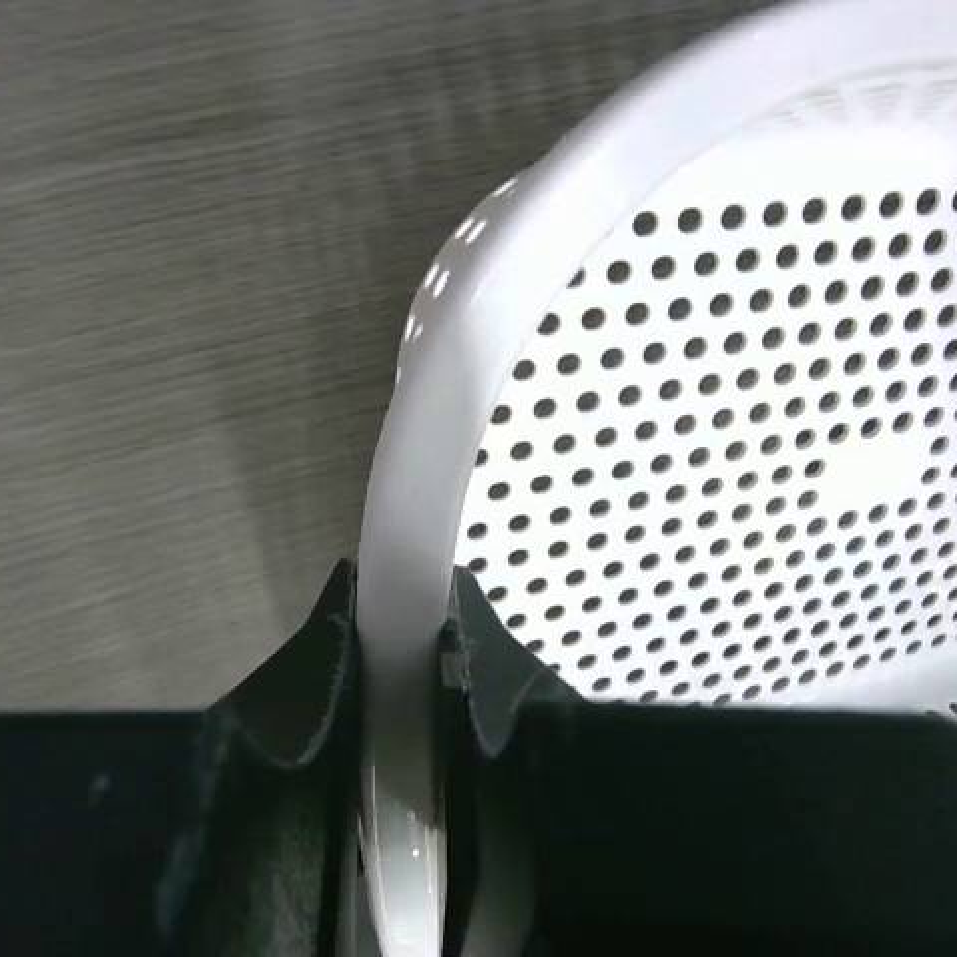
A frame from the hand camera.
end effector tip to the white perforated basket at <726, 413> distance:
9.7 cm
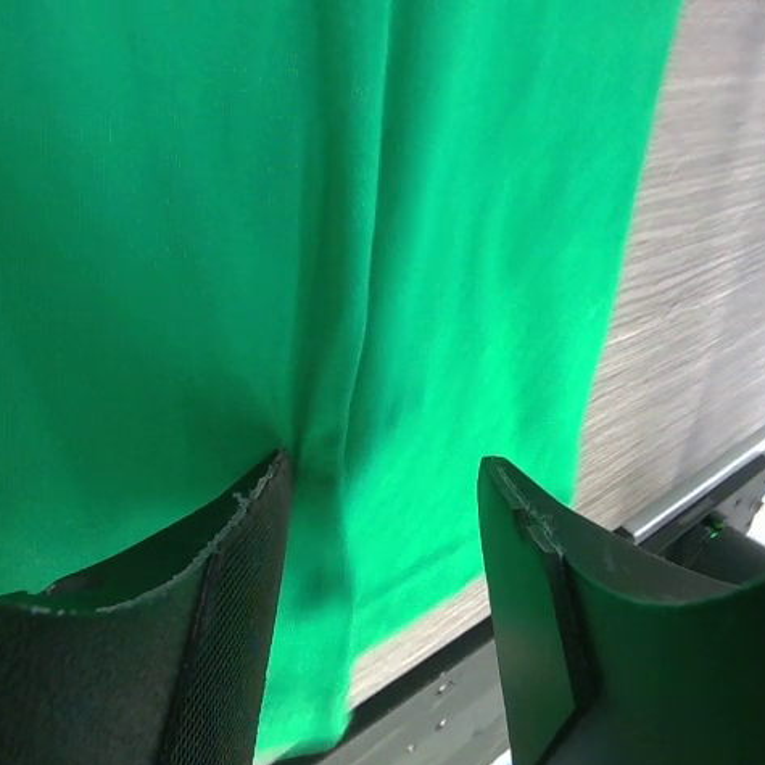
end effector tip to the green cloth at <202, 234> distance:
6.7 cm
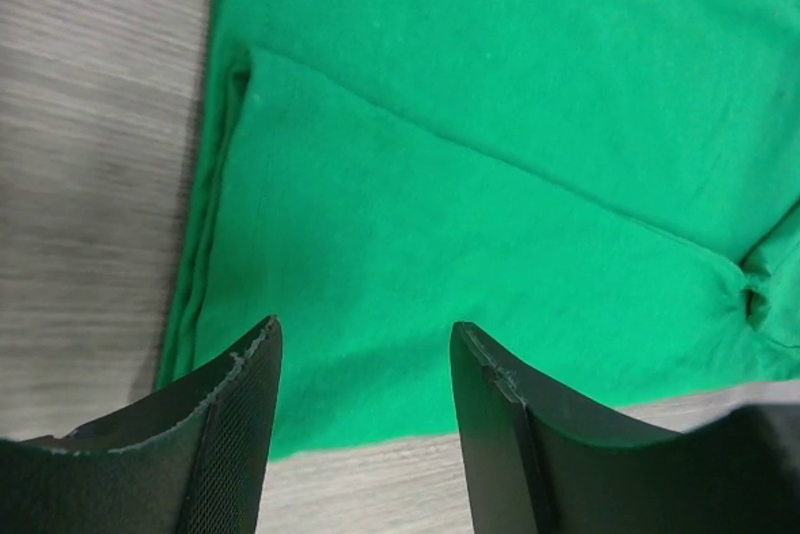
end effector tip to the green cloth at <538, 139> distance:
12.9 cm
